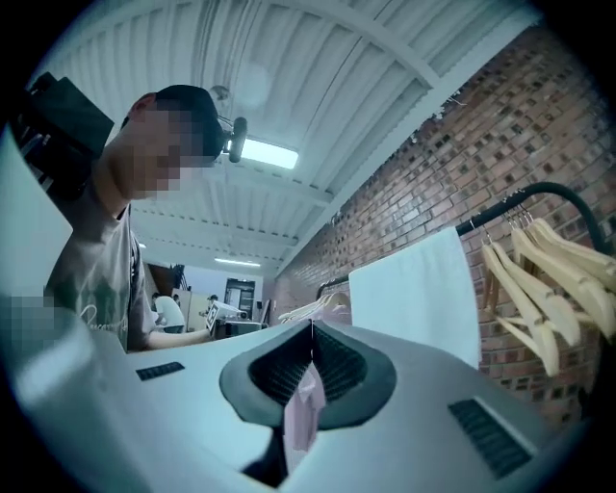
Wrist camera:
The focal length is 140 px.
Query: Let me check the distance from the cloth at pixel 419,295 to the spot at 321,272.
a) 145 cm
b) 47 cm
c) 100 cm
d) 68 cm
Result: a) 145 cm
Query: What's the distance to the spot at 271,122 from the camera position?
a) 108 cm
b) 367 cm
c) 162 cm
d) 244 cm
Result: a) 108 cm
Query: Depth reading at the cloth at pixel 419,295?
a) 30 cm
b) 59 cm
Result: a) 30 cm
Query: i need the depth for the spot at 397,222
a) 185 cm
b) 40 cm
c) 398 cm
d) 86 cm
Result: d) 86 cm
